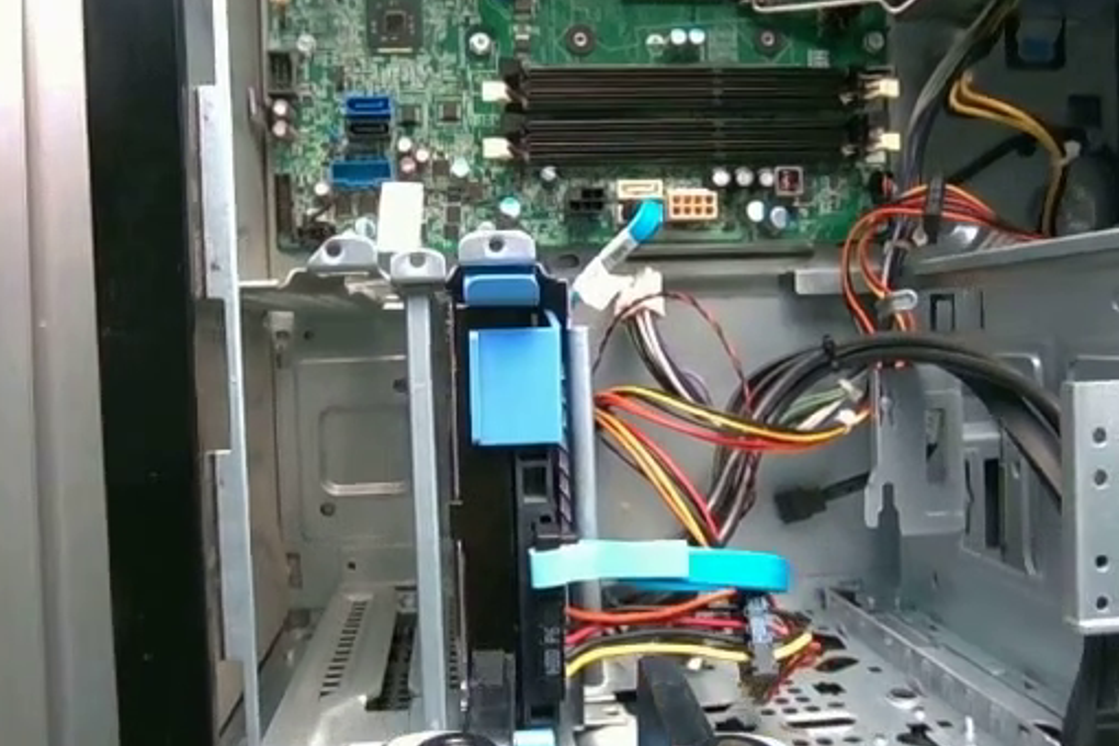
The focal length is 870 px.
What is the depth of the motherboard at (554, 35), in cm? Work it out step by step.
True size ~ 24.3 cm
Edges: (268, 35), (887, 35)
Apparent size = 887 - 268 = 619 px
Distance = focal length * true size / apparent size = 870 * 24.3 / 619 = 34.2 cm
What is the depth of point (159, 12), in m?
0.17
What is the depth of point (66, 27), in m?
0.34
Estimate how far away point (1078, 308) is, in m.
0.25
